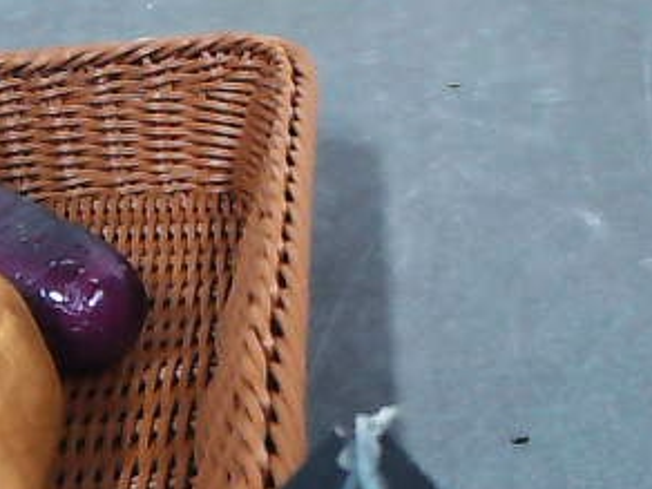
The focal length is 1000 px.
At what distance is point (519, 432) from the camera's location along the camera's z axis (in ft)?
0.957

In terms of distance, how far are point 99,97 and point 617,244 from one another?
205 mm

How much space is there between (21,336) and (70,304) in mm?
32

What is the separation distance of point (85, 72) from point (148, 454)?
0.559 ft

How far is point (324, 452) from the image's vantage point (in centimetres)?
11.8

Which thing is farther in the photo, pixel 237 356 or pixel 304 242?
pixel 304 242

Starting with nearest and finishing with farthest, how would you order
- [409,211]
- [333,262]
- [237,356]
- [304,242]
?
1. [237,356]
2. [304,242]
3. [333,262]
4. [409,211]

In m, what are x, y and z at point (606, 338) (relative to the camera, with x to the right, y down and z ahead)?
(0.091, 0.030, 0.323)

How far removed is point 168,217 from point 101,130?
0.045 metres

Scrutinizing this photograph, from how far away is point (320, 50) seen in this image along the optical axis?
53.8cm

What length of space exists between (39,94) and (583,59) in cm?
26.2

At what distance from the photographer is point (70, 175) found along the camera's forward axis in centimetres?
40.5

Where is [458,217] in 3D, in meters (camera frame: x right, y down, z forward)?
(0.052, -0.010, 0.391)

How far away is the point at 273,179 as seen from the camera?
308 millimetres

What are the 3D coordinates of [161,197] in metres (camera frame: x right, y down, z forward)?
(-0.065, -0.019, 0.405)

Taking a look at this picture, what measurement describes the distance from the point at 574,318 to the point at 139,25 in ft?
1.175

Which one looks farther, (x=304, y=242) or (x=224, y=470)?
(x=304, y=242)

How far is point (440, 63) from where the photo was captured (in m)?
0.510

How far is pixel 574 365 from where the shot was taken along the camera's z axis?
313 mm

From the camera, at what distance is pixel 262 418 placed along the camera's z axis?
21.8cm

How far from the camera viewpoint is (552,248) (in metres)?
0.367

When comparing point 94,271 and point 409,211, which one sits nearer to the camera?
point 94,271

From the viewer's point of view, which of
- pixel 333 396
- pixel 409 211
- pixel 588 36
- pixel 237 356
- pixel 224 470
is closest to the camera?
pixel 224 470
